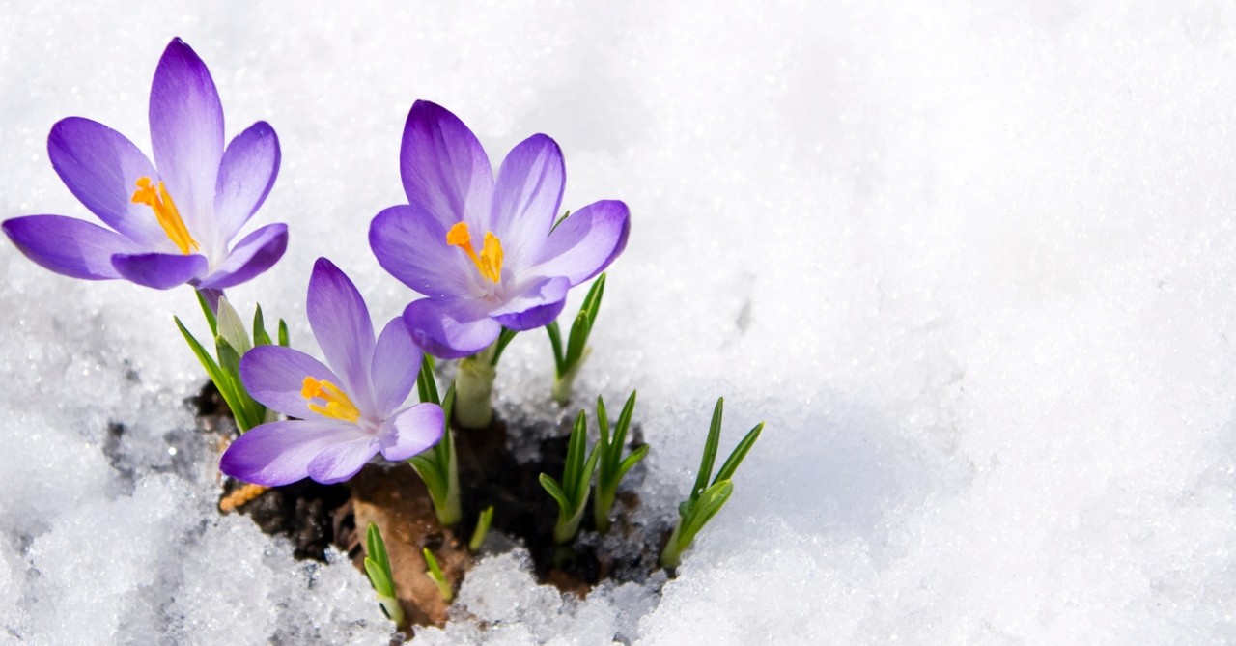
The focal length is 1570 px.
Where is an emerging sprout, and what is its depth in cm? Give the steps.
Position in the image: (439, 454)
Opposite edges: (428, 354), (448, 526)
Apparent size = √((448 - 428)² + (526 - 354)²) = 173 px
Real size ≈ 3.7 cm
Depth = focal length · real size / apparent size = 1570 · 3.7 / 173 = 33.6 cm
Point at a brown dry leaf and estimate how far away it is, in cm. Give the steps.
Position in the image: (409, 538)
Opposite edges: (372, 464), (445, 623)
Apparent size = √((445 - 372)² + (623 - 464)²) = 175 px
Real size ≈ 3.9 cm
Depth = focal length · real size / apparent size = 1570 · 3.9 / 175 = 35.0 cm
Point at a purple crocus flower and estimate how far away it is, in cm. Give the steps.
Position in the image: (486, 235)
Opposite edges: (400, 168), (570, 287)
Apparent size = √((570 - 400)² + (287 - 168)²) = 208 px
Real size ≈ 4.0 cm
Depth = focal length · real size / apparent size = 1570 · 4.0 / 208 = 30.2 cm
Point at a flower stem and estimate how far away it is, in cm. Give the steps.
Position in the image: (475, 390)
Opposite edges: (470, 428), (481, 351)
Apparent size = √((481 - 470)² + (428 - 351)²) = 78 px
Real size ≈ 1.7 cm
Depth = focal length · real size / apparent size = 1570 · 1.7 / 78 = 34.2 cm
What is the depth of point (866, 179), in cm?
40.1
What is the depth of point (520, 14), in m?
0.427
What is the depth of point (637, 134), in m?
0.413
